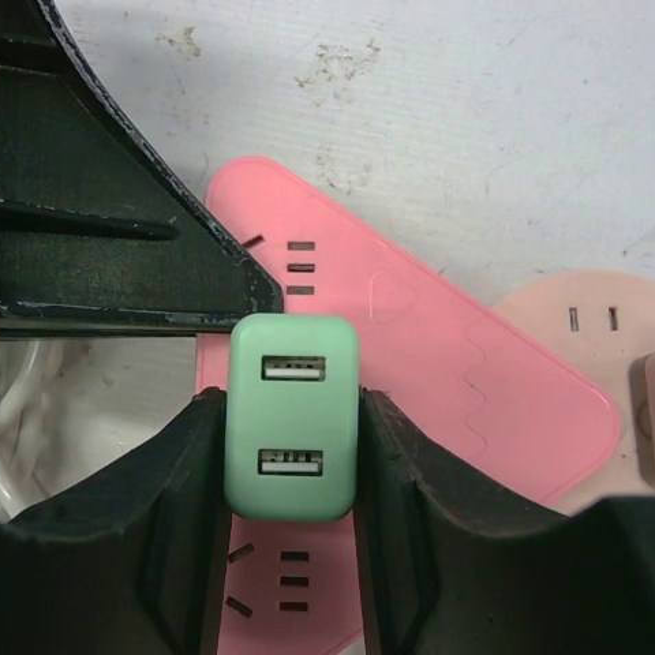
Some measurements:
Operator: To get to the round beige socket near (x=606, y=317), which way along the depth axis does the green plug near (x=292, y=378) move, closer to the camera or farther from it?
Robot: farther
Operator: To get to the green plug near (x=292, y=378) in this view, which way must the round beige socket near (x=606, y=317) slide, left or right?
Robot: left
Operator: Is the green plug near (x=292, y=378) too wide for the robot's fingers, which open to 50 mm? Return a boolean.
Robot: False
